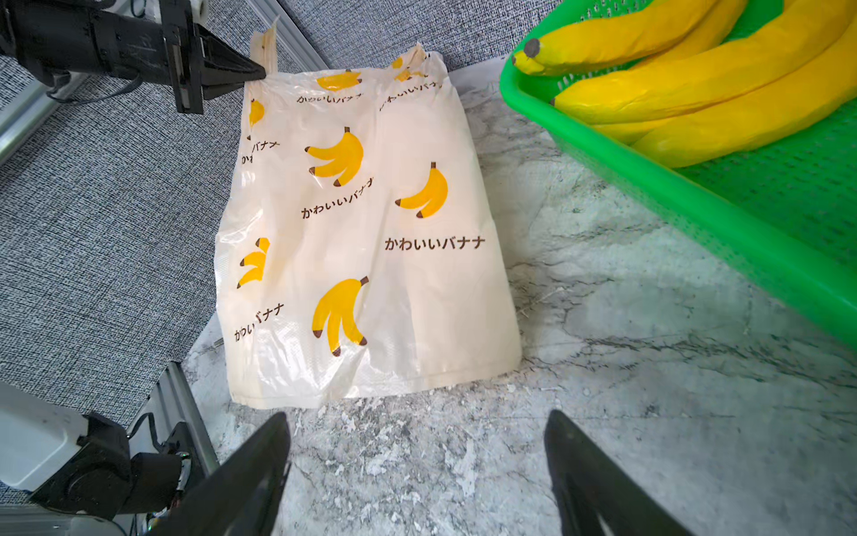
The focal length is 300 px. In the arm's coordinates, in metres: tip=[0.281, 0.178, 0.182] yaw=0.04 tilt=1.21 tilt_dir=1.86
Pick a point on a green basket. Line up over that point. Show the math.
Green basket: pixel (766, 205)
Going straight down, the gripper lands at: (550, 478)
Error right in the image ≈ 0.183 m
Error up in the image ≈ 0.138 m
Image right, in the arm's axes = (cos(yaw), sin(yaw)) = (cos(0.04), sin(0.04)) = (0.999, 0.040)
Image up, in the arm's axes = (-sin(yaw), cos(yaw)) = (-0.040, 0.999)
Move = error right · image right + error up · image up = 0.183 · (0.999, 0.040) + 0.138 · (-0.040, 0.999) = (0.177, 0.145) m
Target = tip + move = (0.281, 0.178) + (0.177, 0.145) = (0.458, 0.323) m
Length of the move = √(0.177² + 0.145²) = 0.229 m
Lined up to begin with (within 0.02 m)? 0.229 ≥ 0.02, so no
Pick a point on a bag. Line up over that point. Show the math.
Bag: pixel (364, 300)
Going straight down, the gripper lands at: (550, 478)
Error right in the image ≈ -0.089 m
Error up in the image ≈ 0.104 m
Image right, in the arm's axes = (cos(yaw), sin(yaw)) = (cos(0.04), sin(0.04)) = (0.999, 0.040)
Image up, in the arm's axes = (-sin(yaw), cos(yaw)) = (-0.040, 0.999)
Move = error right · image right + error up · image up = -0.089 · (0.999, 0.040) + 0.104 · (-0.040, 0.999) = (-0.093, 0.100) m
Target = tip + move = (0.281, 0.178) + (-0.093, 0.100) = (0.188, 0.278) m
Length of the move = √((-0.093)² + 0.100²) = 0.137 m
Lined up to begin with (within 0.02 m)? 0.137 ≥ 0.02, so no
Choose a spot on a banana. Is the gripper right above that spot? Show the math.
Banana: pixel (346, 153)
Going straight down, the gripper lands at: (550, 478)
Error right in the image ≈ -0.108 m
Error up in the image ≈ 0.259 m
Image right, in the arm's axes = (cos(yaw), sin(yaw)) = (cos(0.04), sin(0.04)) = (0.999, 0.040)
Image up, in the arm's axes = (-sin(yaw), cos(yaw)) = (-0.040, 0.999)
Move = error right · image right + error up · image up = -0.108 · (0.999, 0.040) + 0.259 · (-0.040, 0.999) = (-0.118, 0.254) m
Target = tip + move = (0.281, 0.178) + (-0.118, 0.254) = (0.163, 0.432) m
Length of the move = √((-0.118)² + 0.254²) = 0.280 m
Lined up (within 0.02 m)? 0.280 ≥ 0.02, so no
